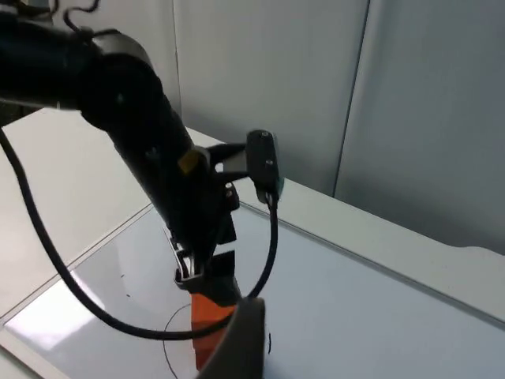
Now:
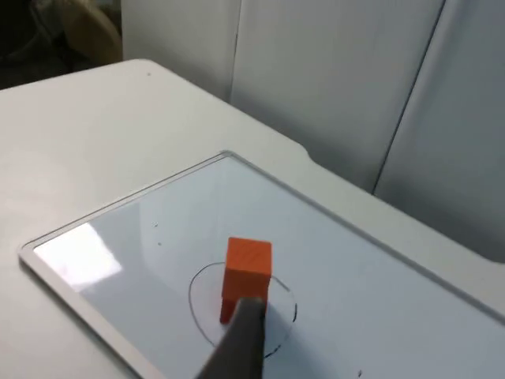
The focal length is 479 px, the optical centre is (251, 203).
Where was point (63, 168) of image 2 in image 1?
[21, 229]
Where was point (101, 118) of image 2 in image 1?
[52, 166]
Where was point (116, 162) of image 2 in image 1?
[74, 212]
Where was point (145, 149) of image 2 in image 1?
[101, 192]
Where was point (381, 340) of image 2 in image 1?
[357, 351]
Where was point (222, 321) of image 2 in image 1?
[198, 367]
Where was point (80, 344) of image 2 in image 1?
out of view
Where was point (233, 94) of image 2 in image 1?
[183, 110]
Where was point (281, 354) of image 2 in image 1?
out of view
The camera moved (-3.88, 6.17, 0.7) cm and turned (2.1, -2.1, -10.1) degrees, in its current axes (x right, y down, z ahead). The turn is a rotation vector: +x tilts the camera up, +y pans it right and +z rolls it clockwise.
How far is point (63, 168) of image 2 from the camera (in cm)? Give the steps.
Same point in image 1: (21, 229)
Lens distortion: small
Corrected for the turn = (21, 229) rotated by (-2.1, 2.1, 10.1) degrees = (39, 207)
Parallax in y = 207 - 168 = 39 px
Pixels from centre = 207 - 203 = 4 px
Depth = (focal length * move down - pixels from centre * move ahead) / parallax = (479 * 6.17 - 4 * 0.7) / 39 = (2955.43 - 2.8) / 39 = 2952.63 / 39 = 75.7 cm
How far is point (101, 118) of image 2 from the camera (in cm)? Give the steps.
Same point in image 1: (52, 166)
Lens distortion: small
Corrected for the turn = (52, 166) rotated by (-2.1, 2.1, 10.1) degrees = (81, 152)
Parallax in y = 152 - 118 = 34 px
Pixels from centre = 152 - 203 = -51 px
Depth = (focal length * move down - pixels from centre * move ahead) / parallax = (479 * 6.17 - (-51) * 0.7) / 34 = (2955.43 - (-35.7)) / 34 = 2991.13 / 34 = 88.0 cm
